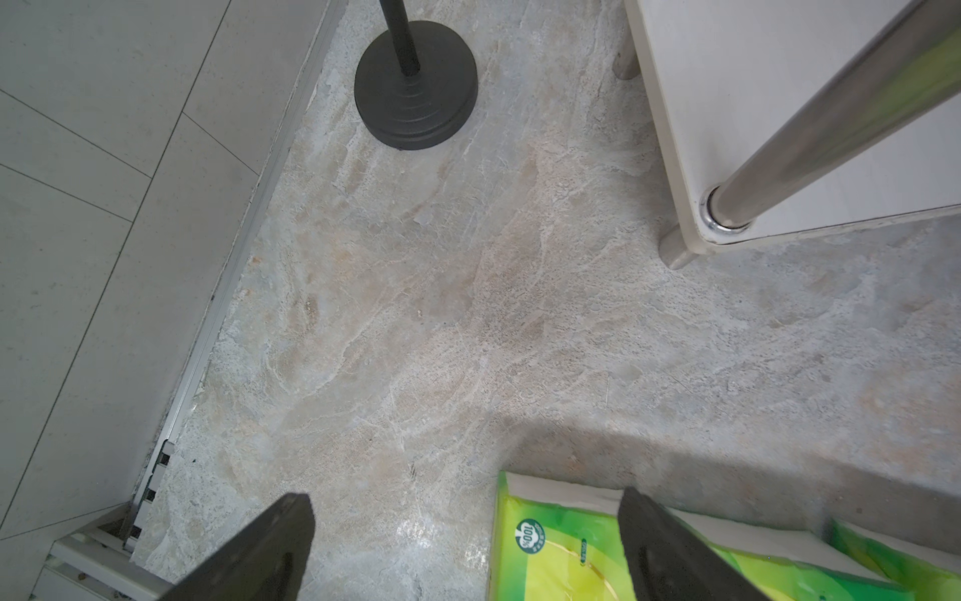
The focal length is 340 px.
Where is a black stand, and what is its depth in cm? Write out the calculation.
Location: (415, 101)
Edges: (360, 60), (475, 100)
Size in the image = √((475 - 360)² + (100 - 60)²) = 122 px
True size ≈ 11.0 cm
Distance from the camera = focal length · true size / size in the image = 340 · 11.0 / 122 = 30.7 cm
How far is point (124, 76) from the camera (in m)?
0.24
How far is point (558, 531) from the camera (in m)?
0.18
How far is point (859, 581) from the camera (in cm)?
16.0
